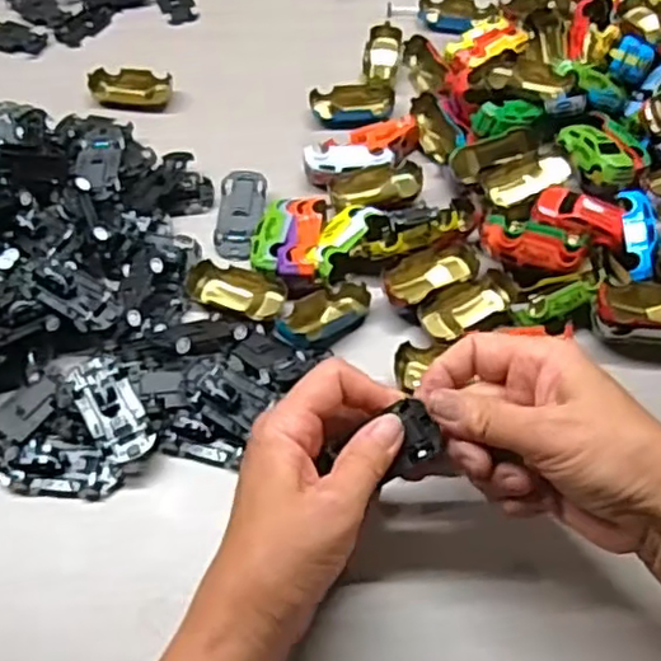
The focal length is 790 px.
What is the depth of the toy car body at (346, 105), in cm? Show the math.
Opposite edges: (310, 109), (394, 98)
True span ≈ 6.5 cm
Apparent span = √((394 − 310)² + (109 − 98)²) = 85 px
Distance = focal length × true span / apparent span = 790 × 6.5 / 85 = 60.4 cm
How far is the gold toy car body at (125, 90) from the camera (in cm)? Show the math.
Opposite edges: (87, 86), (174, 92)
True span ≈ 6.8 cm
Apparent span = √((174 − 87)² + (92 − 86)²) = 87 px
Distance = focal length × true span / apparent span = 790 × 6.8 / 87 = 61.7 cm
